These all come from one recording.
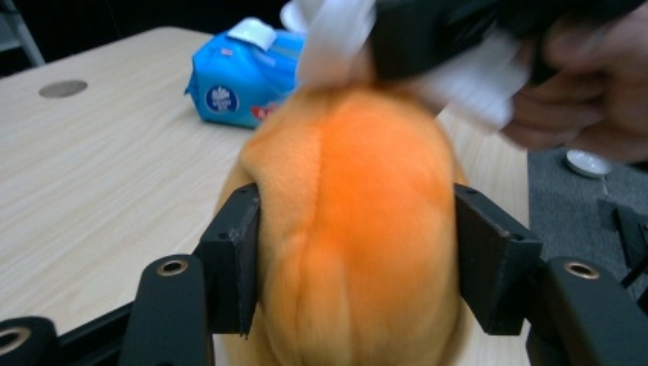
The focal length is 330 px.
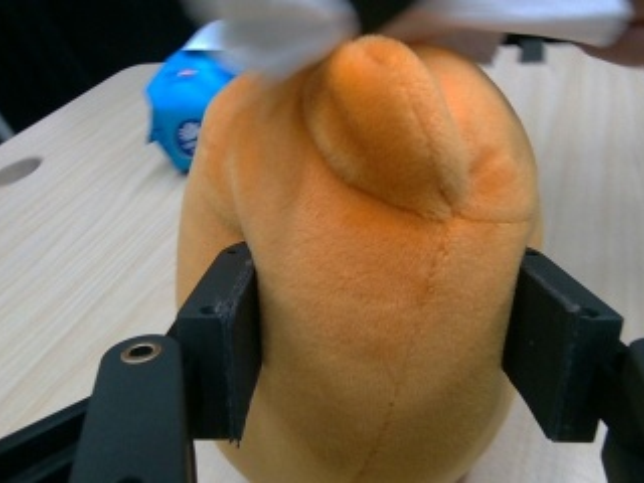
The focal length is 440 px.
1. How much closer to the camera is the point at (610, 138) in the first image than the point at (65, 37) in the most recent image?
1.245 meters
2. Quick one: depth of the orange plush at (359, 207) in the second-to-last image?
approximately 0.081 meters
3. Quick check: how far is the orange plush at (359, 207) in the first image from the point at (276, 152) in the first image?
approximately 0.029 meters
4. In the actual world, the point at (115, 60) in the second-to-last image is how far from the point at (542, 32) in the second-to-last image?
approximately 0.528 meters
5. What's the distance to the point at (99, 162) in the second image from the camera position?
approximately 0.397 meters
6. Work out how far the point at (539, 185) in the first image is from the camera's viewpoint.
approximately 1.350 meters
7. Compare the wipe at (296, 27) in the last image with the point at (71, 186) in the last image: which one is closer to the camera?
the wipe at (296, 27) in the last image
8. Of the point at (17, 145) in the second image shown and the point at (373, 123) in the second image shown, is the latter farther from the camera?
nope
